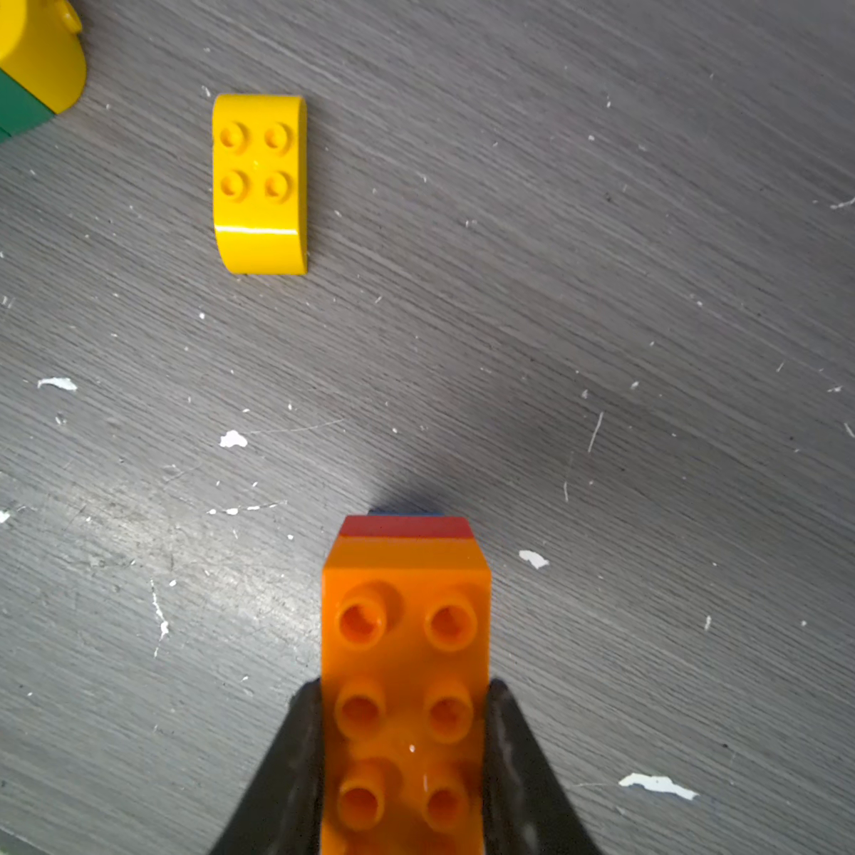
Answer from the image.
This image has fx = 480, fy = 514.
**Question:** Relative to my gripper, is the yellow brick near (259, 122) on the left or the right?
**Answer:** left

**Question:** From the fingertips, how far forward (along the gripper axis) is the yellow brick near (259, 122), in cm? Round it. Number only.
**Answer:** 14

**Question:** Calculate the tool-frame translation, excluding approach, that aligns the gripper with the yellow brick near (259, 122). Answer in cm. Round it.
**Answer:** left by 6, up by 10

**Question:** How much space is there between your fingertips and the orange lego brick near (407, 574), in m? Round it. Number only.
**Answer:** 0.03

